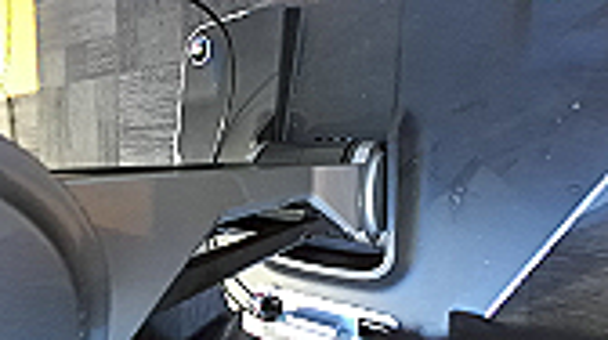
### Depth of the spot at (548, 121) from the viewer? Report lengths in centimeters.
It's 34.4 centimeters away.

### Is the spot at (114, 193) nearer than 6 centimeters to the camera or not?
nope

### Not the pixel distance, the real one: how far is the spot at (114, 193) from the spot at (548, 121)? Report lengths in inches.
Estimated: 16.4 inches.

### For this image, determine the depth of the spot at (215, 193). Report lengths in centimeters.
The depth is 18.1 centimeters.

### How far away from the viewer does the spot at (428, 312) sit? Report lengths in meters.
It's about 0.387 meters away.

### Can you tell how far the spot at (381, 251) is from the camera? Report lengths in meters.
It's roughly 0.449 meters from the lens.

